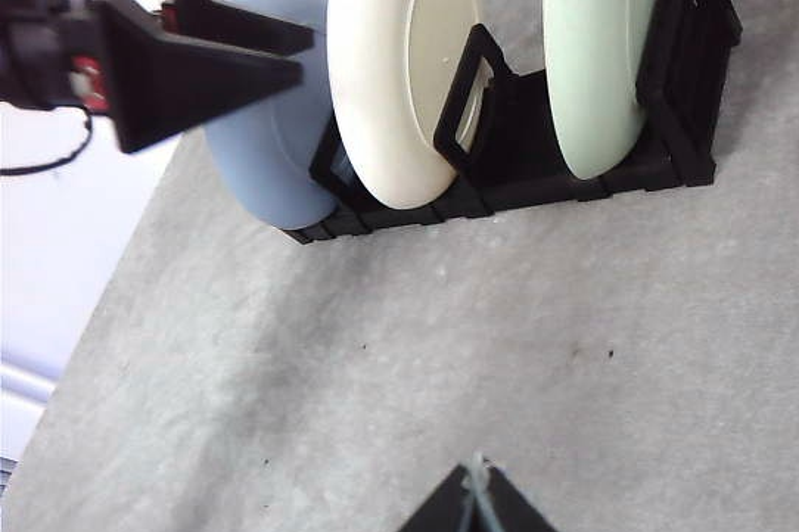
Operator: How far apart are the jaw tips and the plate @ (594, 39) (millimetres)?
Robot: The fingertips are 237 mm from the plate @ (594, 39).
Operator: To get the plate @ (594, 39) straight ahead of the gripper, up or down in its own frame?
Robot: In gripper coordinates, pointing straight at the plate @ (594, 39) requires the gripper to move up.
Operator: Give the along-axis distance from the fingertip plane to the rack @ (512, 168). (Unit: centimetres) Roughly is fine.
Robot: Roughly 39 cm.
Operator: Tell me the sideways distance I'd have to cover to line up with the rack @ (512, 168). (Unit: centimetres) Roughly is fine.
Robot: Something like 2 cm right.
